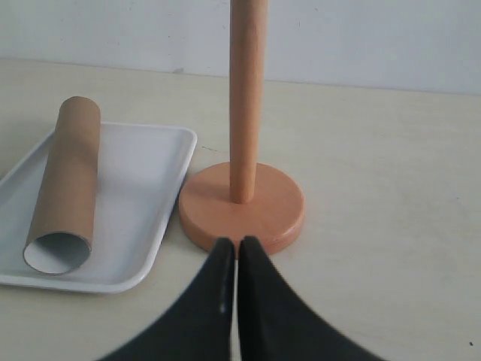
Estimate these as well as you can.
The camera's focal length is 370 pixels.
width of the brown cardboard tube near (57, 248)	2.0 inches
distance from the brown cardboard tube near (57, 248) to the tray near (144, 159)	6.4 inches
